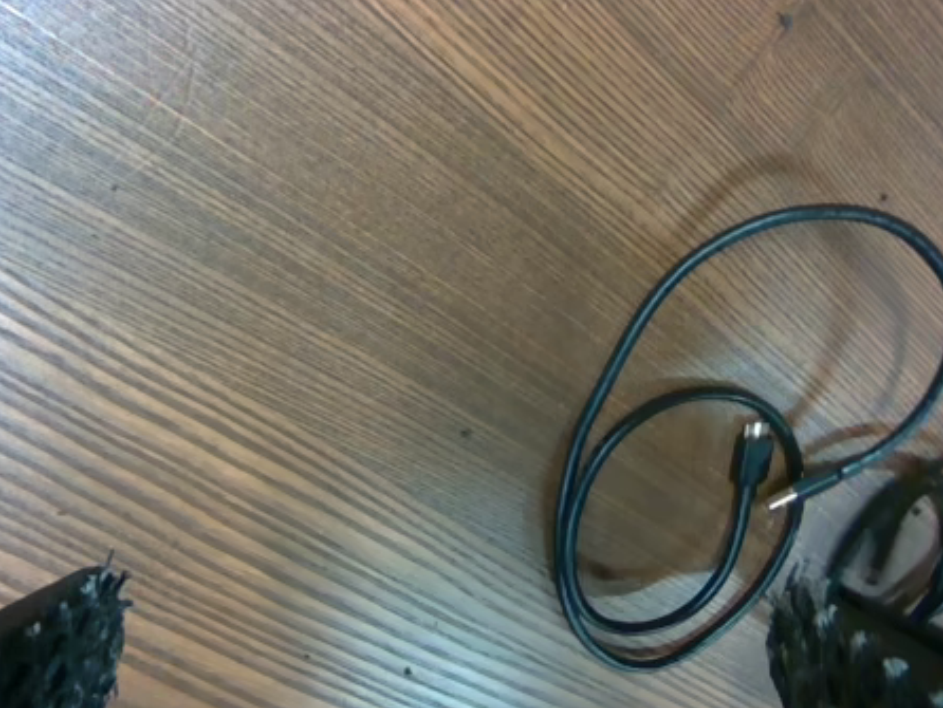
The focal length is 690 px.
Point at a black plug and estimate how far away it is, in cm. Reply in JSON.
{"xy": [753, 453], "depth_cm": 28.7}
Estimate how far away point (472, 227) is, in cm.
22.8
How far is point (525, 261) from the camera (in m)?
0.237
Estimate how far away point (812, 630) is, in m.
0.087
